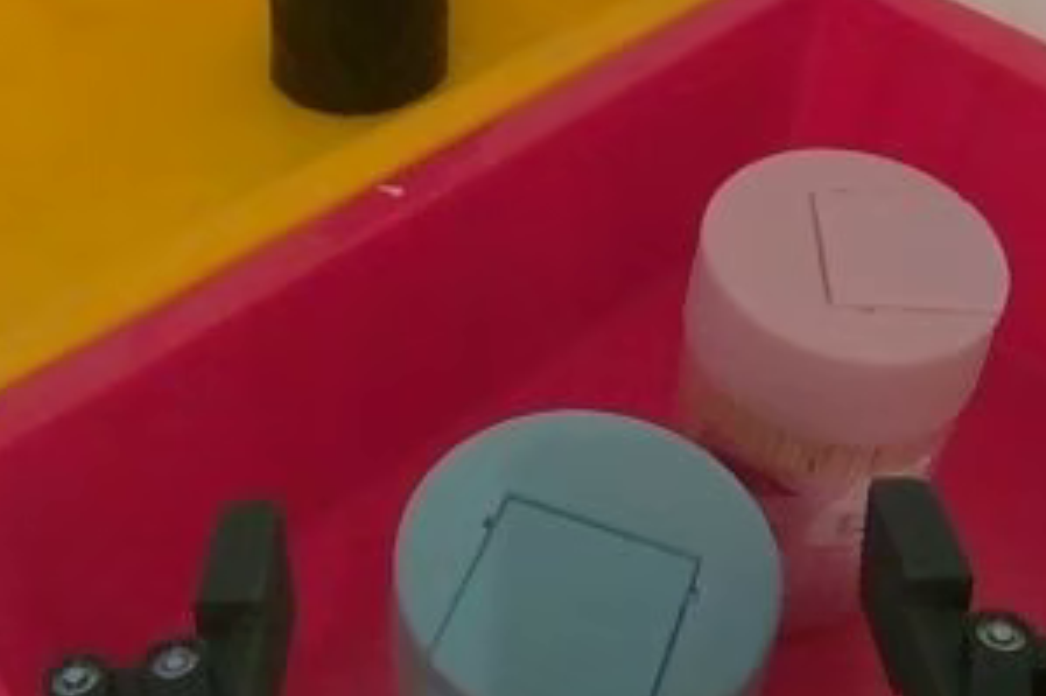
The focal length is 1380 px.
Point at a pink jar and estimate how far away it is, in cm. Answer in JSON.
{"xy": [848, 288], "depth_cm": 21.0}
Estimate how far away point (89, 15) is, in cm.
37.6
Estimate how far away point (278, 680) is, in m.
0.16
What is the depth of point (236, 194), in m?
0.34
